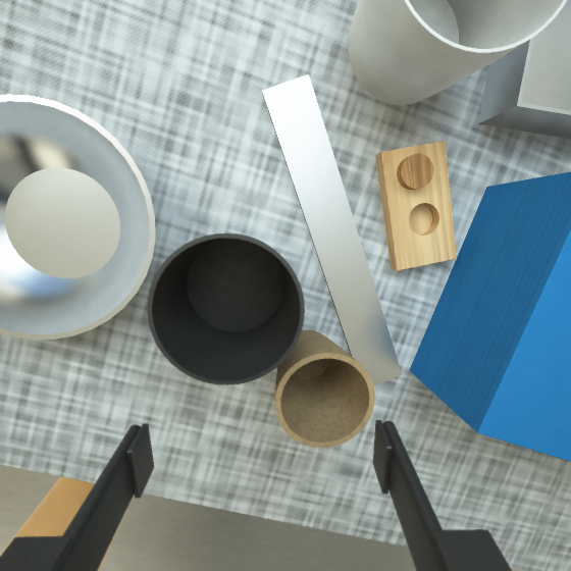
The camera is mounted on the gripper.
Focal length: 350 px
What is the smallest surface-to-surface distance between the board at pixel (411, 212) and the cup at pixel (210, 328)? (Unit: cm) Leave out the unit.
7
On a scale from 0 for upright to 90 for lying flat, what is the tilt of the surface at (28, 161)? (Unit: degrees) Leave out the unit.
57
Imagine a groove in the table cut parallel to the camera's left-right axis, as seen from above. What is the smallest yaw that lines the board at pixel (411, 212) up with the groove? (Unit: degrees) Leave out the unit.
79
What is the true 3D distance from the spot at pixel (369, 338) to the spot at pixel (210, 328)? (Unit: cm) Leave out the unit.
11
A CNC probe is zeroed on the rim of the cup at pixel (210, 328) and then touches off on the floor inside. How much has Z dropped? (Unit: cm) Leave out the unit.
7
